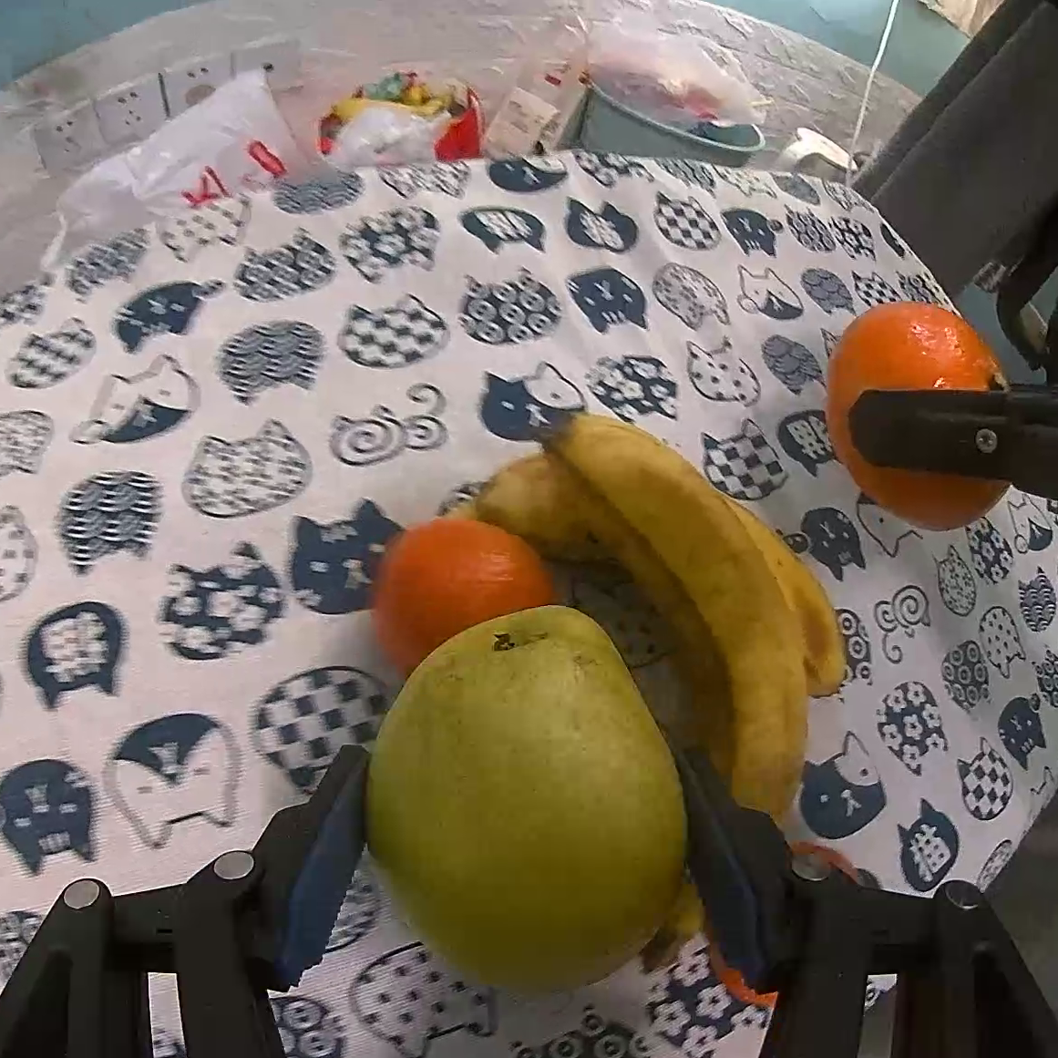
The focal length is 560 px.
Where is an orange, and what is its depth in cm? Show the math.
Location: (448, 576)
Opposite edges: (373, 618), (526, 543)
Size in pixels = √((526 − 373)² + (618 − 543)²) = 170 px
True size ≈ 4.3 cm
Depth = focal length × true size / size in pixels = 560 × 4.3 / 170 = 14.2 cm
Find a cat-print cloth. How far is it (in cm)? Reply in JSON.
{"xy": [84, 564], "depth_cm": 14.1}
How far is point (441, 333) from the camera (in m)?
0.197
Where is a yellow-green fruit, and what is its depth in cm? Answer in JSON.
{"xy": [524, 802], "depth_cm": 8.2}
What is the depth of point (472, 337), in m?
0.199
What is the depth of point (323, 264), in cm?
18.8
